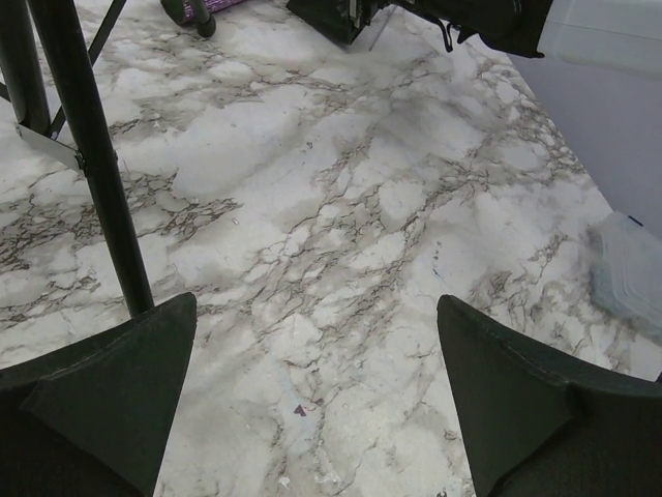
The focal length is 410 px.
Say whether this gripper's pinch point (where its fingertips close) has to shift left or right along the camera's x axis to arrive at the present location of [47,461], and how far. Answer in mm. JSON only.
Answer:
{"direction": "left", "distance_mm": 45}

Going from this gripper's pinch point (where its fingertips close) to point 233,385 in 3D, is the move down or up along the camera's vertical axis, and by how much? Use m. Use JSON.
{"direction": "down", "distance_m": 0.073}

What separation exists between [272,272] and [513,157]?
1.312 ft

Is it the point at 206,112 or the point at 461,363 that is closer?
the point at 461,363

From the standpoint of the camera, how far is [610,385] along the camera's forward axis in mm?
67

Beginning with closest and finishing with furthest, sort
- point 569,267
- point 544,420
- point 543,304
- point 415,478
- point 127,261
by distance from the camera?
point 544,420 < point 127,261 < point 415,478 < point 543,304 < point 569,267

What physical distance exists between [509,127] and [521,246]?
198 millimetres

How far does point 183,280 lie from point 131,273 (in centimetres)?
10.0

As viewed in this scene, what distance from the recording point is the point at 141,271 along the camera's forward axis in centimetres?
20.1

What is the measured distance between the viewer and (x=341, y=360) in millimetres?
326

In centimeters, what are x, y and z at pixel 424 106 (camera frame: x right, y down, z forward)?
(11.4, -18.6, 50.9)

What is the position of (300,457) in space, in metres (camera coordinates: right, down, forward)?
(-0.024, 0.143, 0.283)

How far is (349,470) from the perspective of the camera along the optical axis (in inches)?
11.59

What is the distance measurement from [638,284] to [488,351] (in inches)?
19.82

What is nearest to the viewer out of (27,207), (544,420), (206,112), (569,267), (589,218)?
(544,420)

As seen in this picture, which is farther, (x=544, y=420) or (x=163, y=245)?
(x=163, y=245)

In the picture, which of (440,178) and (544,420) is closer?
(544,420)

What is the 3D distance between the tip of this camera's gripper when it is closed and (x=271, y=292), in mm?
178

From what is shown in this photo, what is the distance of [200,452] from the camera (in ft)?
0.845

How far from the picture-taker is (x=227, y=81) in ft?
1.265

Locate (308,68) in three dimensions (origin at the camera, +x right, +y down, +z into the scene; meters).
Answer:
(-0.028, -0.202, 0.442)

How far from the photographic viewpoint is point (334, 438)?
29.9 cm

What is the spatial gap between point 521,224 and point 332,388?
333 millimetres

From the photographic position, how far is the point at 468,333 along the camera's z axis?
11.6 cm

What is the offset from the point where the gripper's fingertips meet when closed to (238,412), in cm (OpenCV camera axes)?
(-5.9, 9.0, 12.8)

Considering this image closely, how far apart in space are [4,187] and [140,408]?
0.813 ft

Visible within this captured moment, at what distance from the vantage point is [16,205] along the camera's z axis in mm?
266
